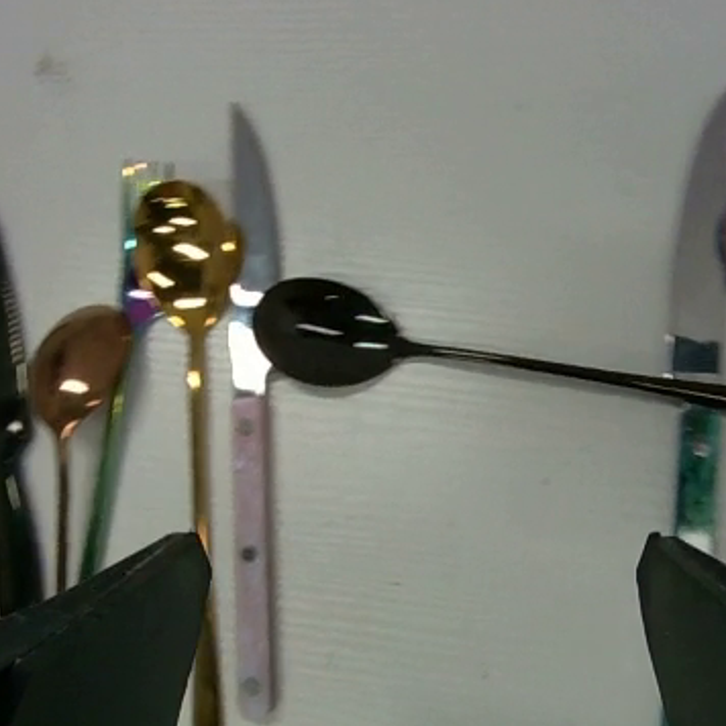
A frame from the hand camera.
**which is farther from the gripper fingertips, the black spoon near 327,337 or the gold spoon near 186,239? Return JSON.**
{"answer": "gold spoon"}

**Which way should someone move the glossy black knife near 1,341 so it appears centred left-to-right in the photo, with the camera unchanged? Return JSON.**
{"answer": "right"}

**Is advancing the gripper 11 inches enough to take its fingertips past the glossy black knife near 1,341? Return JSON.**
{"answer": true}

